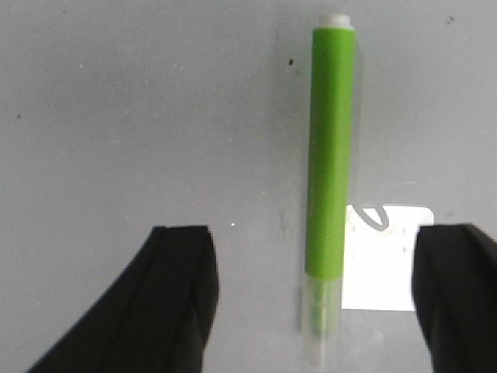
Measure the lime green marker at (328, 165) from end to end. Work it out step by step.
Physical size ~ 14.6 cm
Opposite edges: (322, 368), (334, 15)
Size in pixels = sqrt((334 - 322)**2 + (368 - 15)**2) = 353 px
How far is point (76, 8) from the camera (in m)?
0.199
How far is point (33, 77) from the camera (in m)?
0.200
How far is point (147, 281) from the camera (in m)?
0.093
